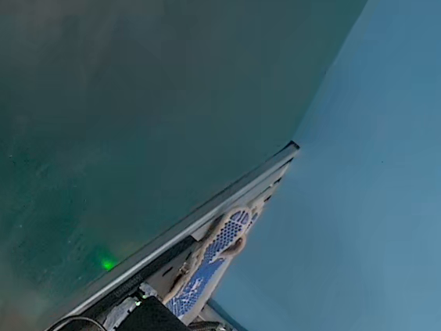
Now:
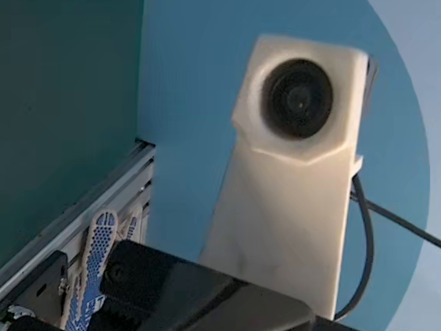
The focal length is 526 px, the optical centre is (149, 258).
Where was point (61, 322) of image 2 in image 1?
[169, 298]
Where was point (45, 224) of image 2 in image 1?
[189, 212]
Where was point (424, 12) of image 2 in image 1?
out of view
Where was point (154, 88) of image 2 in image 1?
[321, 94]
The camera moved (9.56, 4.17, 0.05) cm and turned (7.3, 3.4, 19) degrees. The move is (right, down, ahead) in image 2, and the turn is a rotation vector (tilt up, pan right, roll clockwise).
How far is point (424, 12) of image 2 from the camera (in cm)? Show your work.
Same point in image 1: out of view, so can't triangulate
Estimated depth ≈ 47.0 cm
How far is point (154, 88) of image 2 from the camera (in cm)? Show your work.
Same point in image 1: (321, 94)
Lens distortion: small, but non-square pixels can throw off triangulation
Estimated depth ≈ 59.6 cm
